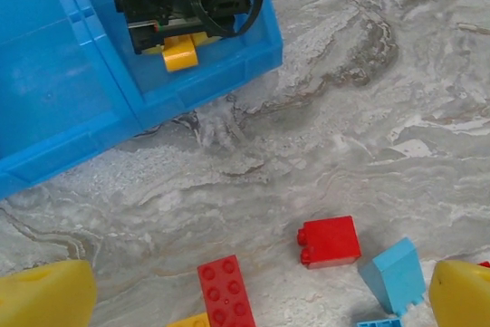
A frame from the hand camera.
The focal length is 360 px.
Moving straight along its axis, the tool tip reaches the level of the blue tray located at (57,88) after 30.8 cm.
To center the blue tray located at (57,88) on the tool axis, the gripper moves 22.4 cm left and 3.7 cm down.
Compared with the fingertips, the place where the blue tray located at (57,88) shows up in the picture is higher.
